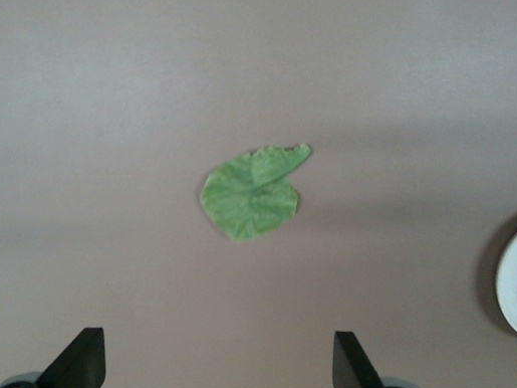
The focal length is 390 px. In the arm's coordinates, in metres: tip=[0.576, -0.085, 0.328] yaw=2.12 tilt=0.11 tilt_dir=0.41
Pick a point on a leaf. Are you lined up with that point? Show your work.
Leaf: at (248, 196)
Going straight down, the gripper lands at: (239, 200)
Offset right in the picture ≈ 0.010 m
Offset up in the picture ≈ 0.005 m
Picture right, in the arm's axes = (cos(yaw), sin(yaw)) = (cos(2.12), sin(2.12)) = (-0.522, 0.853)
Picture up, in the arm's axes = (-sin(yaw), cos(yaw)) = (-0.853, -0.522)
Move = offset right · picture right + offset up · picture up = 0.010 · (-0.522, 0.853) + 0.005 · (-0.853, -0.522) = (-0.009, 0.006) m
New position = tip + move = (0.576, -0.085) + (-0.009, 0.006) = (0.567, -0.079) m
Length of the move = √((-0.009)² + 0.006²) = 0.011 m
Lined up (within 0.02 m)? 0.011 < 0.02, so yes
